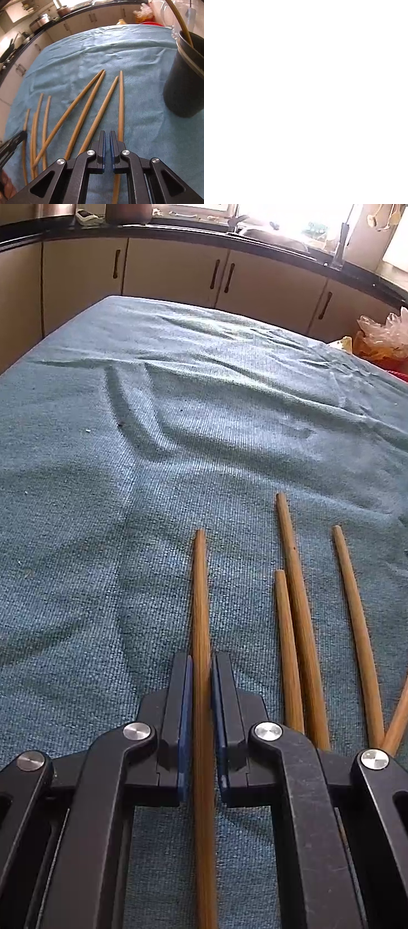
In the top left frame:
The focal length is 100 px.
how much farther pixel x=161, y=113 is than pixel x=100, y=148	3.5 centimetres
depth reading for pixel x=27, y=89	24.7 centimetres
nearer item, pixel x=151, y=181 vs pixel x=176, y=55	pixel x=151, y=181
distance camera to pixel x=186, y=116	9.8 centimetres
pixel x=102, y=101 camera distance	15.2 centimetres
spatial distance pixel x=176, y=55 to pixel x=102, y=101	12.4 centimetres
